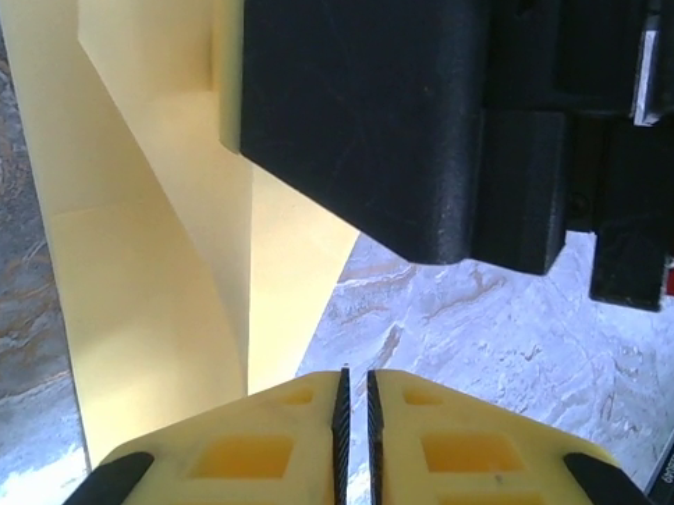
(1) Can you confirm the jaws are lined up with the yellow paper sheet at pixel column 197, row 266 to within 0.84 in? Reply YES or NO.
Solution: NO
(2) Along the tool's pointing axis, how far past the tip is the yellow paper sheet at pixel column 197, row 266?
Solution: The yellow paper sheet at pixel column 197, row 266: 0.034 m.
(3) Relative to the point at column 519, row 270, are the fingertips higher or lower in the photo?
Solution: The fingertips are lower in the photo.
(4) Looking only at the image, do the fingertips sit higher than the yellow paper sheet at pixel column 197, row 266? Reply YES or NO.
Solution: NO.
